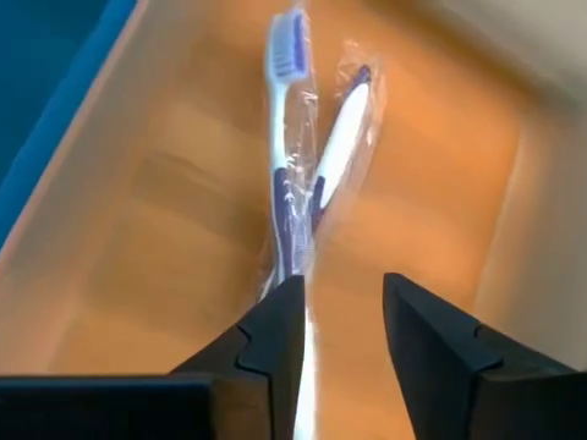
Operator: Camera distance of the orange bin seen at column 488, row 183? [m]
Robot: It's about 0.21m away.
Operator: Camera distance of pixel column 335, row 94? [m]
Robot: It's about 0.18m away.
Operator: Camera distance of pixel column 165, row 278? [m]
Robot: It's about 0.16m away.
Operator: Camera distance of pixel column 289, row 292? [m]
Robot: It's about 0.09m away.
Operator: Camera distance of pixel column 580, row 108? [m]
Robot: It's about 0.18m away.
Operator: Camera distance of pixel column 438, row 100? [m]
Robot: It's about 0.20m away.
